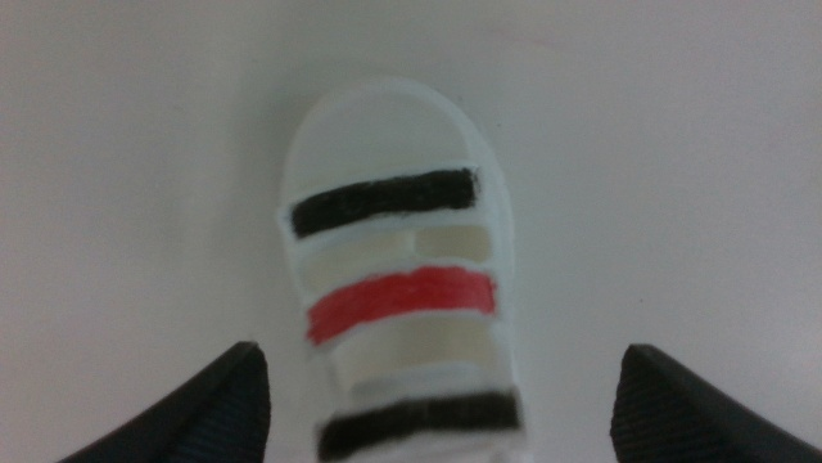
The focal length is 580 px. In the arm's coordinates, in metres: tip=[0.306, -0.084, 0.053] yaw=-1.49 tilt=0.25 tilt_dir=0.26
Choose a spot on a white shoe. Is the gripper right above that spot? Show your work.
White shoe: at (394, 278)
Going straight down, the gripper lands at: (438, 391)
Error right in the image ≈ -0.008 m
Error up in the image ≈ 0.024 m
Image right, in the arm's axes = (cos(yaw), sin(yaw)) = (cos(-1.49), sin(-1.49)) = (0.081, -0.997)
Image up, in the arm's axes = (-sin(yaw), cos(yaw)) = (0.997, 0.081)
Move = error right * image right + error up * image up = -0.008 * (0.081, -0.997) + 0.024 * (0.997, 0.081) = (0.023, 0.010) m
Target = tip + move = (0.306, -0.084) + (0.023, 0.010) = (0.329, -0.074) m
Distance to move = sqrt(0.023^2 + 0.010^2) = 0.025 m
Lined up (within 0.02 m)? 0.025 >= 0.02, so no
